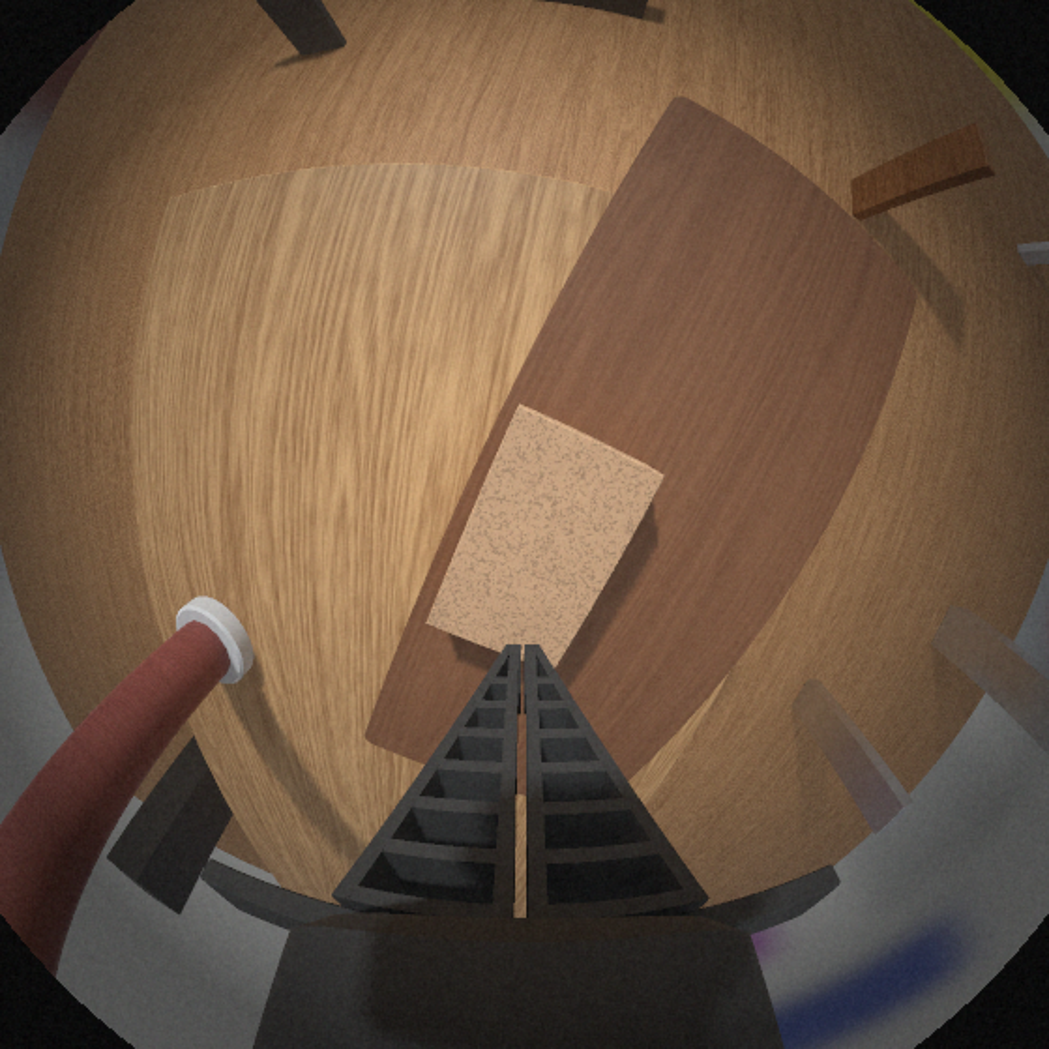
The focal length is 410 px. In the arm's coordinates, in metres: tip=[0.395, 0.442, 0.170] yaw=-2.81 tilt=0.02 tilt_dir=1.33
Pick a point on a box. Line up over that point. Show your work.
Box: pixel (542, 536)
Where the gripper would land: (525, 555)
Error right in the picture ≈ 0.010 m
Error up in the picture ≈ 0.013 m
Picture right, in the arm's axes = (cos(yaw), sin(yaw)) = (cos(-2.81), sin(-2.81)) = (-0.946, -0.326)
Picture up, in the arm's axes = (-sin(yaw), cos(yaw)) = (0.326, -0.946)
Move = error right × picture right + error up × picture up = 0.010 × (-0.946, -0.326) + 0.013 × (0.326, -0.946) = (-0.005, -0.016) m
Target = tip + move = (0.395, 0.442) + (-0.005, -0.016) = (0.390, 0.426) m
Distance to move = √((-0.005)² + (-0.016)²) = 0.017 m
Lined up before the move (within 0.02 m)? 0.017 < 0.02, so yes
